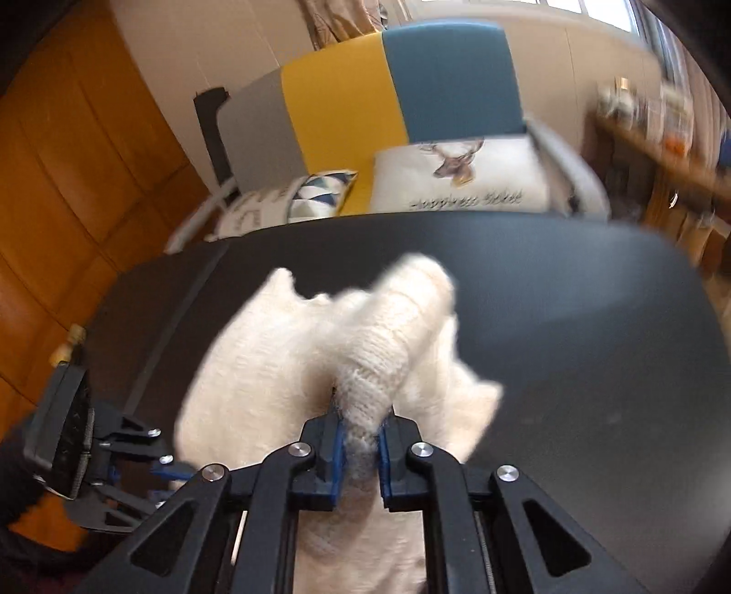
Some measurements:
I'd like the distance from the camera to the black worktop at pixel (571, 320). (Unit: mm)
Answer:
About 203 millimeters from the camera.
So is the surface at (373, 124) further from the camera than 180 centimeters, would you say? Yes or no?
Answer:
No
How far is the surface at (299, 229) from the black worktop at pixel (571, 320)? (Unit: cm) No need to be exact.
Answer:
About 38 centimeters, straight-line.
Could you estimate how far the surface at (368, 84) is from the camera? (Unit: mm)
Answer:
It's roughly 631 millimeters from the lens.
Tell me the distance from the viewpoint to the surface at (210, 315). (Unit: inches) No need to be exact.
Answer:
It's about 14 inches away.
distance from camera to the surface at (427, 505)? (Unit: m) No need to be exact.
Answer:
About 0.06 meters.
